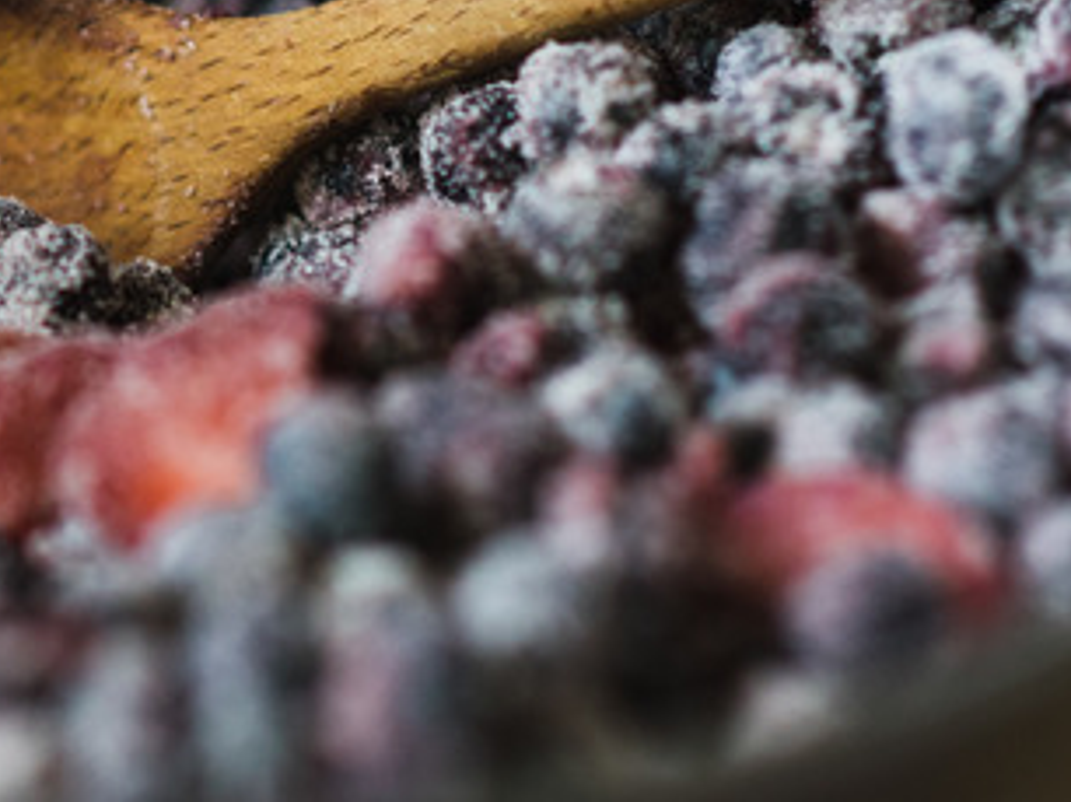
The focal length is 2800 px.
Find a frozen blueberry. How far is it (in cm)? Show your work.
Pixel: (953, 113)
Opposite edges: (943, 36), (967, 204)
Apparent size = √((967 − 943)² + (204 − 36)²) = 170 px
Physical size ≈ 1.2 cm
Depth = focal length × physical size / apparent size = 2800 × 1.2 / 170 = 19.8 cm
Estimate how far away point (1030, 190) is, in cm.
19.5
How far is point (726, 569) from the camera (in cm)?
16.6
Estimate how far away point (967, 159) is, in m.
0.197
